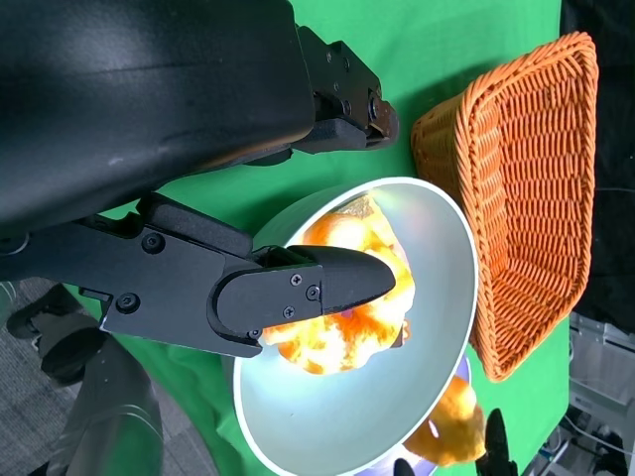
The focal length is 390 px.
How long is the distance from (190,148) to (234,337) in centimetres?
5.7

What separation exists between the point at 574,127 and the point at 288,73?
1.280 feet

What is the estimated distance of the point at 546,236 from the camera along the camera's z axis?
0.442 metres

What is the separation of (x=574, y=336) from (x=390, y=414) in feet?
3.331

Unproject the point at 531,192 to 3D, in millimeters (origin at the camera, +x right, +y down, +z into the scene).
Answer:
(227, -51, 425)

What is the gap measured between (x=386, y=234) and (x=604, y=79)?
0.781 m

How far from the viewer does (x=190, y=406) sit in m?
0.300

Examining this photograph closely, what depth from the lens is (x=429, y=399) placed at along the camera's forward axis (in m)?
0.291

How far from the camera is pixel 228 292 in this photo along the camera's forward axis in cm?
9.7

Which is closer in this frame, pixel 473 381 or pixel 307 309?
pixel 307 309

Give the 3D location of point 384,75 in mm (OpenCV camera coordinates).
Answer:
(50, -135, 321)

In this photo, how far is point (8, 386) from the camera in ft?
2.684

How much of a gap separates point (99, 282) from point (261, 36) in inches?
2.34

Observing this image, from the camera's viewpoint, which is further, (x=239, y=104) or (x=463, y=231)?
(x=463, y=231)

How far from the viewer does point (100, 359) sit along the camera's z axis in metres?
0.532

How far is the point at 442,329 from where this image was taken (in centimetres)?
30.3

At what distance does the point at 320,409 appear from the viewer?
28.3 cm

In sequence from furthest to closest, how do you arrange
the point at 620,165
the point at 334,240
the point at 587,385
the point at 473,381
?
1. the point at 587,385
2. the point at 620,165
3. the point at 473,381
4. the point at 334,240

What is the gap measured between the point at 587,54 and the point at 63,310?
0.905 m

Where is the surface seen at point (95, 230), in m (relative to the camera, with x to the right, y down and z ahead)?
(-0.046, -0.002, 0.078)

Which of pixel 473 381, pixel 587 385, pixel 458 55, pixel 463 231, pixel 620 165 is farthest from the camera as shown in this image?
pixel 587 385

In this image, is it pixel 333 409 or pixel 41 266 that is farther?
pixel 333 409

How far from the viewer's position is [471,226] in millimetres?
295
